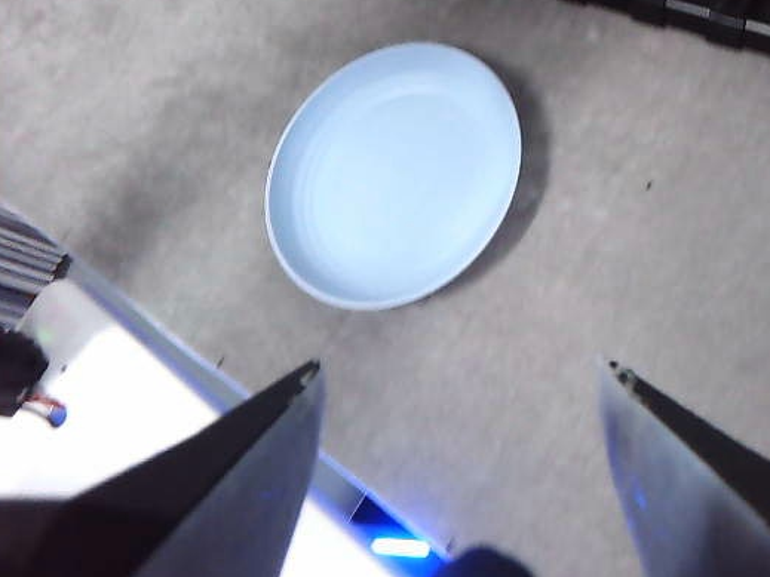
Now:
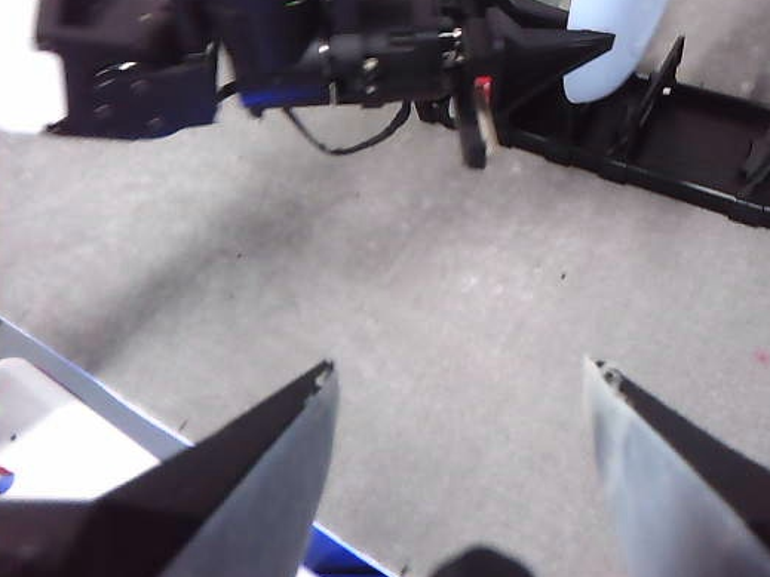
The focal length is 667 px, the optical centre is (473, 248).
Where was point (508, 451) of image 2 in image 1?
[571, 413]
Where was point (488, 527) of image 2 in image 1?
[545, 505]
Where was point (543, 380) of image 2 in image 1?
[618, 325]
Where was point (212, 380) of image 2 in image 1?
[246, 312]
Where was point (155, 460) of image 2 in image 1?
[195, 398]
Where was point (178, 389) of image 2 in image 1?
[214, 320]
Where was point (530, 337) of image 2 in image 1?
[603, 268]
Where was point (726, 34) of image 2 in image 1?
out of view
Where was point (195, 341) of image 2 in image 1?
[227, 266]
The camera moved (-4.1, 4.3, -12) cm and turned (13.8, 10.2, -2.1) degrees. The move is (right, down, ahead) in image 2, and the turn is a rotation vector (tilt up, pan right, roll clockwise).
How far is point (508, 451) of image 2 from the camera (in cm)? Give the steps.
Same point in image 1: (571, 413)
Lens distortion: small
Corrected for the turn = (571, 413) rotated by (-13.8, -10.2, 2.1) degrees = (445, 597)
Parallax in y = 597 - 451 = 146 px
Pixels from centre = 597 - 248 = 349 px
Depth = (focal length × move down - pixels from centre × move ahead) / parallax = (667 × 4.3 - 349 × (-12)) / 146 = (2868.1 - (-4188)) / 146 = 7056.1 / 146 = 48.3 cm
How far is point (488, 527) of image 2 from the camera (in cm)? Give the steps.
Same point in image 1: (545, 505)
Lens distortion: small
Corrected for the turn = (545, 505) rotated by (-13.8, -10.2, 2.1) degrees = (413, 713)
Parallax in y = 713 - 527 = 186 px
Pixels from centre = 713 - 248 = 465 px
Depth = (focal length × move down - pixels from centre × move ahead) / parallax = (667 × 4.3 - 465 × (-12)) / 186 = (2868.1 - (-5580)) / 186 = 8448.1 / 186 = 45.4 cm
